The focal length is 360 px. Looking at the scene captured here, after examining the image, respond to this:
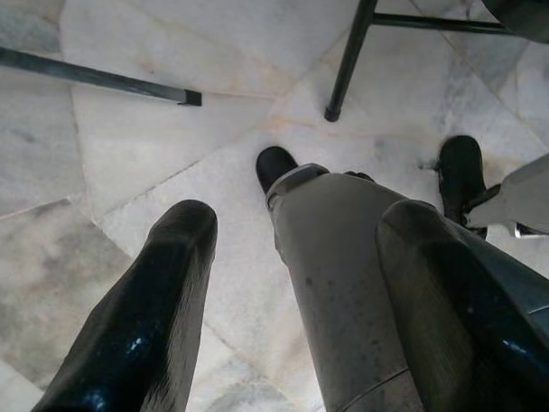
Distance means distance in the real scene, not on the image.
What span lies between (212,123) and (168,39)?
14.1cm

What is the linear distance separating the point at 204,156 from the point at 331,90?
8.78 inches

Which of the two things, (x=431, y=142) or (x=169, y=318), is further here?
(x=431, y=142)

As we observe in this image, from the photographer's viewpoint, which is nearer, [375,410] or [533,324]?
[533,324]

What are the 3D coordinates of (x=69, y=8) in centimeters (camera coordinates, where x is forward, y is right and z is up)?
(52.7, -30.2, 29.1)

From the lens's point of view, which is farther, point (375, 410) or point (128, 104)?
point (128, 104)

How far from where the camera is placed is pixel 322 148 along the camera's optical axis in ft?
1.876

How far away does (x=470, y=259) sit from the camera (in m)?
0.069

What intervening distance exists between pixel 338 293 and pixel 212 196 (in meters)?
0.474

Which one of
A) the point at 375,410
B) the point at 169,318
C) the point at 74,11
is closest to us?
the point at 169,318

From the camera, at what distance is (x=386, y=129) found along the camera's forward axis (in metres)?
0.574

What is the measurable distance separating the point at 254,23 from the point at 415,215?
542mm

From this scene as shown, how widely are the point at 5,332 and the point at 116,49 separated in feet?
1.582

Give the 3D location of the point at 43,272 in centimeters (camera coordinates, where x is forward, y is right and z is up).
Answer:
(56.7, -36.8, -10.6)

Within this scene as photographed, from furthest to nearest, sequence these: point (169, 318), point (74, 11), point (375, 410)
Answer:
point (74, 11)
point (375, 410)
point (169, 318)

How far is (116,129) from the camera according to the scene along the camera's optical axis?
0.550 metres

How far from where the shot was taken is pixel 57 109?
0.542 meters

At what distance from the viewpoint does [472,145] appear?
22.37 inches

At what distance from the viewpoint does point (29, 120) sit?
1.776 feet

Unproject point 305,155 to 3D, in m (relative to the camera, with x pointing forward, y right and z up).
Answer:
(0.572, 0.049, 0.079)

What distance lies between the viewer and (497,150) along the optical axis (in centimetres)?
58.8

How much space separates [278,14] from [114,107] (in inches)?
11.30

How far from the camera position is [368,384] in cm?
8.8
